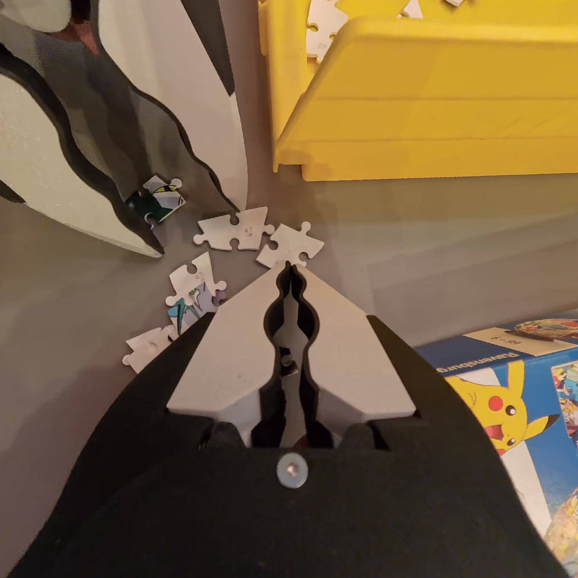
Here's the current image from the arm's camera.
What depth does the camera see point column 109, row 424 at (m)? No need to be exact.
0.06 metres
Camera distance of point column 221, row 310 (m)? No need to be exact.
0.10 metres
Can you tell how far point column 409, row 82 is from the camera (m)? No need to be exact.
0.07 metres
